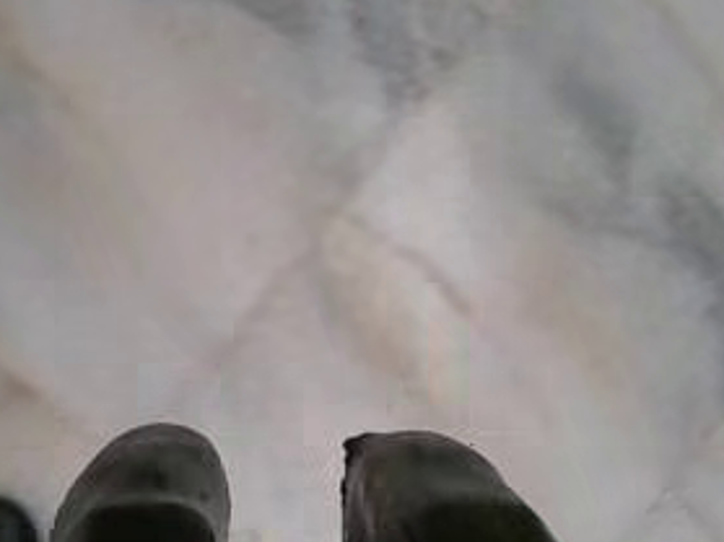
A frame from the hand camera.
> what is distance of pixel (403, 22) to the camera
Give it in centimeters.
Looks like 67.6 centimeters.
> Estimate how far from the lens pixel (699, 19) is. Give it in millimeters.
Maybe 717 millimeters.
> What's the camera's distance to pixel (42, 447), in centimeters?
The camera is 61.1 centimeters from pixel (42, 447).
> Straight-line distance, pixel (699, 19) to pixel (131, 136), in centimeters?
Somewhere around 36.7 centimeters.
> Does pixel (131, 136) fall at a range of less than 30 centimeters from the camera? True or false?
False.
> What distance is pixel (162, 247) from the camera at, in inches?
25.0 inches or so.
